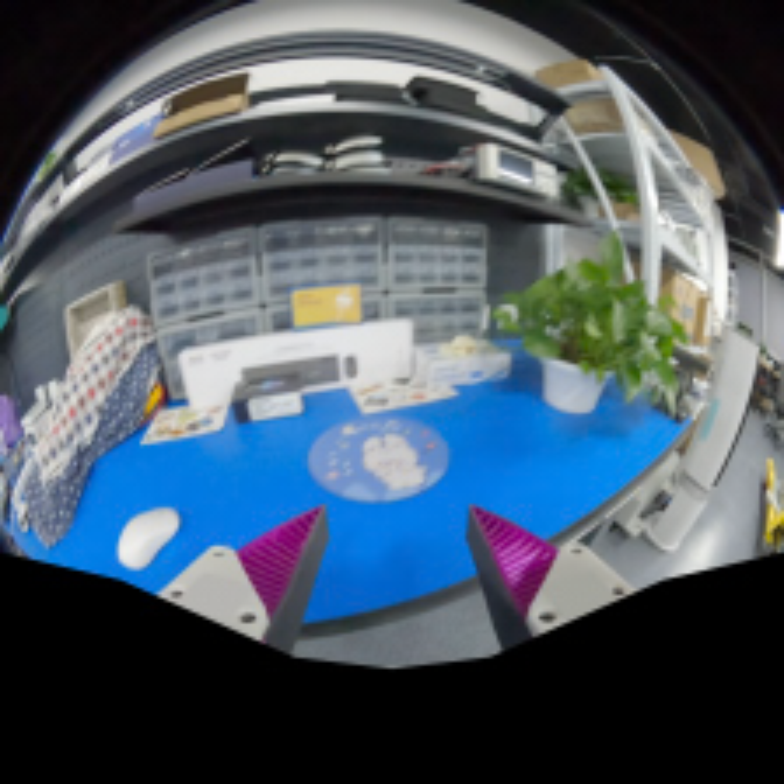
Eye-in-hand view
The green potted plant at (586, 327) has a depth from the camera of 41.6 centimetres.
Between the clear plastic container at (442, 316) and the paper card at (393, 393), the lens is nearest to the paper card.
